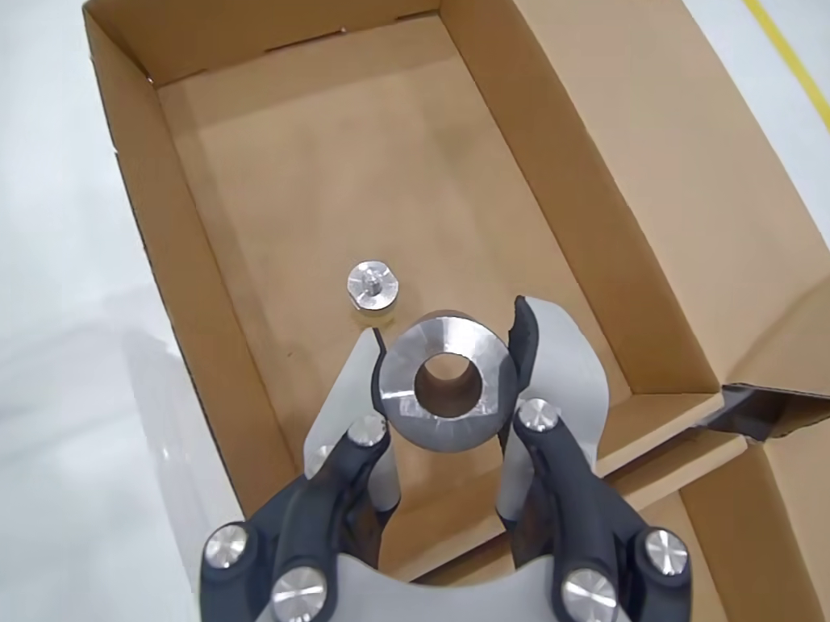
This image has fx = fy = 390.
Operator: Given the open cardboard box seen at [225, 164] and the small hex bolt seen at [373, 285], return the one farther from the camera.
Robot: The open cardboard box.
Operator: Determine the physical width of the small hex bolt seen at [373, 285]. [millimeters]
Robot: 24 mm.
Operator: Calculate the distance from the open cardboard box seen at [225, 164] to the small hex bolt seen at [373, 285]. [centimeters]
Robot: 14.0 cm.
